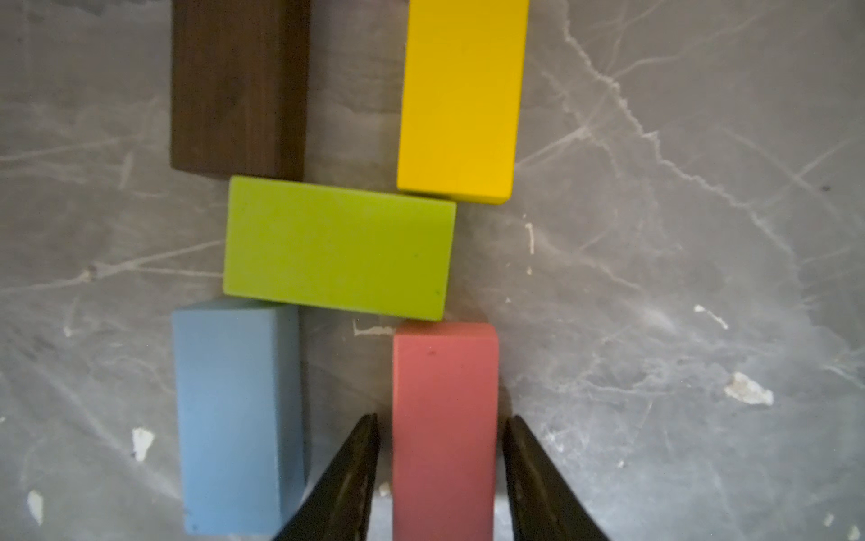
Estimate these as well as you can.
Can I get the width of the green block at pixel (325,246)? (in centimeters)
3.0
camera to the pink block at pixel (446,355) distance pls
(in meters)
0.080
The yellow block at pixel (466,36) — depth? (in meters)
0.075
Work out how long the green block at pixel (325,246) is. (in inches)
2.3
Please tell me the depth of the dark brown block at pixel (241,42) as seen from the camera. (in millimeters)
77
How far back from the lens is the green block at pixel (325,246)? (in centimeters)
8.0
